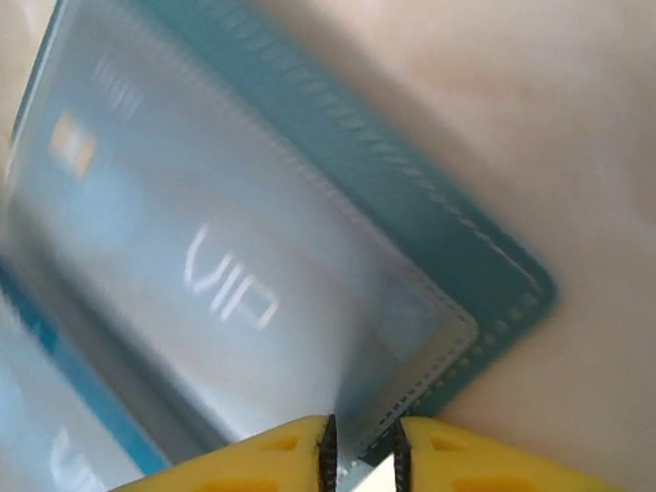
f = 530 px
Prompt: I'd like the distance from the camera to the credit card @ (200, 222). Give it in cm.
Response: The depth is 10.0 centimetres.

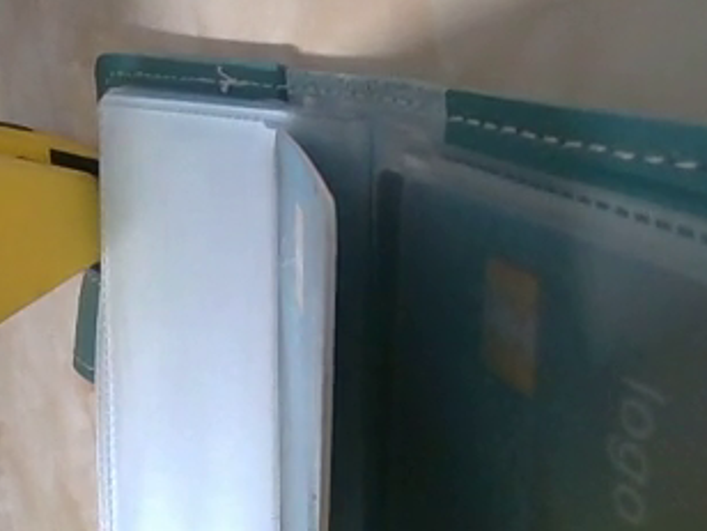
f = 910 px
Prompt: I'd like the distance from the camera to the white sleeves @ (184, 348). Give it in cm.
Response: The depth is 14.1 centimetres.

